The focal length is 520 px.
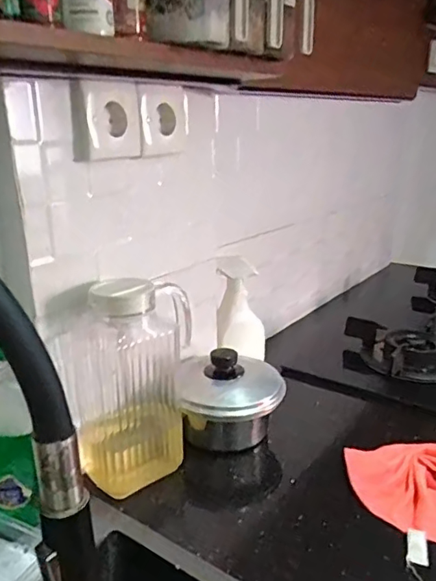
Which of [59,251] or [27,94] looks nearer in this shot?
[27,94]

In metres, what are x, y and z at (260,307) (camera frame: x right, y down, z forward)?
(0.088, 0.036, 1.096)

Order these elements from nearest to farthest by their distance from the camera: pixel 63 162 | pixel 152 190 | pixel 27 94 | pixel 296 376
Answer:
pixel 27 94 → pixel 63 162 → pixel 152 190 → pixel 296 376

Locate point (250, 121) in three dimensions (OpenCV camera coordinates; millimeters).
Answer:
(56, -297, 935)

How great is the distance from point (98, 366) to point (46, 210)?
0.206 metres

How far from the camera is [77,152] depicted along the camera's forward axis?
57.9 cm

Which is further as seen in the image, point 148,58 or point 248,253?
point 248,253

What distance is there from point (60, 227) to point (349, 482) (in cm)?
46.9

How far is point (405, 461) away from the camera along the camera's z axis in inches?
26.31

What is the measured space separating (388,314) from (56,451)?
127.8cm

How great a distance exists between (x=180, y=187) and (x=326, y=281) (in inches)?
29.93

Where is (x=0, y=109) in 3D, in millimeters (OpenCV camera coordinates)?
(-216, -179, 507)

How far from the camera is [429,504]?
0.607 metres

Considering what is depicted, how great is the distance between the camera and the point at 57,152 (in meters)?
0.560

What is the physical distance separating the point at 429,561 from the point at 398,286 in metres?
0.985

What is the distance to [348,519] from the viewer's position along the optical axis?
59.4 centimetres

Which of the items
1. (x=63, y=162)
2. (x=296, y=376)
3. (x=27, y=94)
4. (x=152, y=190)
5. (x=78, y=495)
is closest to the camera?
(x=78, y=495)

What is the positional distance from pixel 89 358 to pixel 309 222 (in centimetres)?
78.6

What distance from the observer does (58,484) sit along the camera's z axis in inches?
10.50

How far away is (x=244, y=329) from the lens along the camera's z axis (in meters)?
0.915

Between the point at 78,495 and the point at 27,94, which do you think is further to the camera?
the point at 27,94

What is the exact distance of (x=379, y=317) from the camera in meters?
1.419

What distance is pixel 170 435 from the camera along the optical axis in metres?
0.670
